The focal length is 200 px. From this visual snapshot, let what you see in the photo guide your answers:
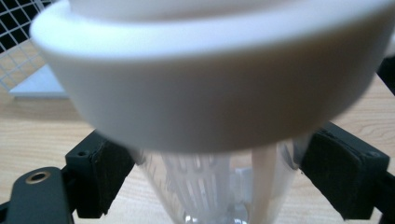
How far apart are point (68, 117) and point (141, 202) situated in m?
0.189

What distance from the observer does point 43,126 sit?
286 mm

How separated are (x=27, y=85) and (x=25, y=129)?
128 mm

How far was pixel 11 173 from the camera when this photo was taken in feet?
0.760

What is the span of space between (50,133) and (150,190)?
179 millimetres

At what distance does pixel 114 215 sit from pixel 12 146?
7.74 inches

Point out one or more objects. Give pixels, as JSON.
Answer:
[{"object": "cup", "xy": [210, 94]}]

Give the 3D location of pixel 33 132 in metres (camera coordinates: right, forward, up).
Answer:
(-0.226, 0.278, -0.029)

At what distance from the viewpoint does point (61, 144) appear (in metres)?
0.252

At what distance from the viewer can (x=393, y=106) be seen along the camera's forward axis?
219mm

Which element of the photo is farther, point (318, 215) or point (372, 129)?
point (372, 129)

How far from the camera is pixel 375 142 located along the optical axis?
191 mm

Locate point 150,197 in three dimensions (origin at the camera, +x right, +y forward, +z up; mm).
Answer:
(-43, 184, -78)

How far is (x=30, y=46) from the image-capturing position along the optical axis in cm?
55.9

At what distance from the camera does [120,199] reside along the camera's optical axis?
0.616 feet

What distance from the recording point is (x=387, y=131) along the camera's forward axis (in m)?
0.198
